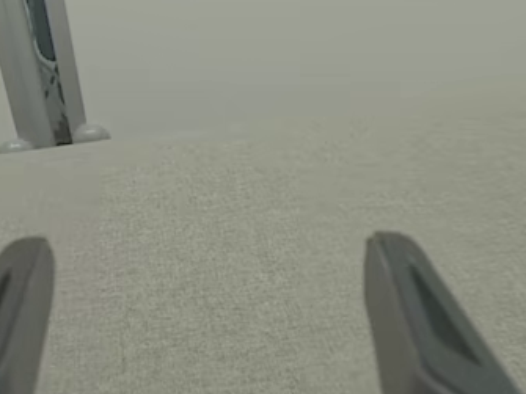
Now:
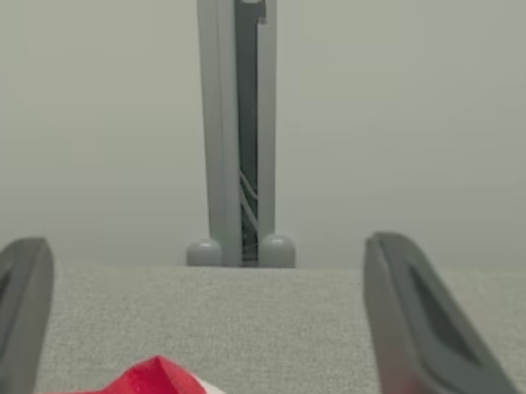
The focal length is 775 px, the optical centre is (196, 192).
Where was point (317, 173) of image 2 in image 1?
[119, 48]
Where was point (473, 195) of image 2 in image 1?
[279, 51]
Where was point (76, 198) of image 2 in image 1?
out of view
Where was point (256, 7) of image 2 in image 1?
out of view
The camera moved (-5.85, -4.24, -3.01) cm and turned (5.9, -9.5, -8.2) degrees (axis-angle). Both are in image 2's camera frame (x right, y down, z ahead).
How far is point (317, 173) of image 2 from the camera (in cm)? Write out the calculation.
Same point in image 1: (119, 48)
Lens distortion: small
With the camera's turn undone = (119, 48) rotated by (-5.9, 9.5, 8.2) degrees = (263, 129)
Disparity in x = 263 − 317 = -54 px
Pixels from centre = 263 − 196 = 67 px
Depth = (focal length × move right − pixels from centre × move ahead) / disparity = (775 × (-5.85) − 67 × (-3.01)) / (-54) = (-4533.75 − (-201.67)) / (-54) = -4332.08 / (-54) = 80.2 cm
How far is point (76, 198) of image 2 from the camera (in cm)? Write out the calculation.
Same point in image 1: out of view, so can't triangulate
Estimated depth ≈ 81.0 cm
